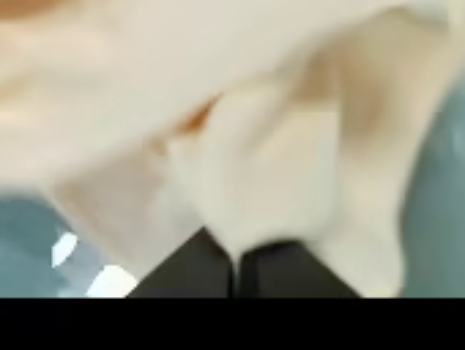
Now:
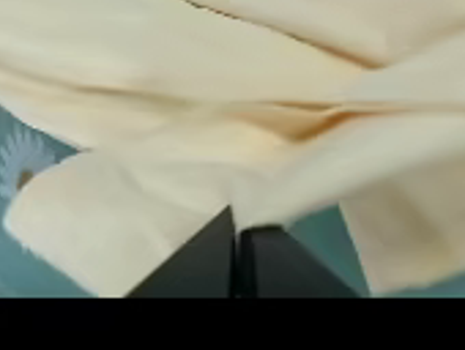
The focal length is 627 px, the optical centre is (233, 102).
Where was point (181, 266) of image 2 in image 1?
on the gripper
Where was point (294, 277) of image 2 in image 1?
on the gripper
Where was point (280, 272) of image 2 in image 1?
on the gripper
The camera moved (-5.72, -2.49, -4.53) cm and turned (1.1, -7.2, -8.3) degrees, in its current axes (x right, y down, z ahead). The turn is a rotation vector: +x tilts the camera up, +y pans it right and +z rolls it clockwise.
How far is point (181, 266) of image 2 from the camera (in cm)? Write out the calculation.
Same point in image 1: it moves with the camera, so can't triangulate
Depth by eye: about 14.7 cm
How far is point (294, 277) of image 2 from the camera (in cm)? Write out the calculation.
Same point in image 1: it moves with the camera, so can't triangulate
Depth by eye: about 14.1 cm
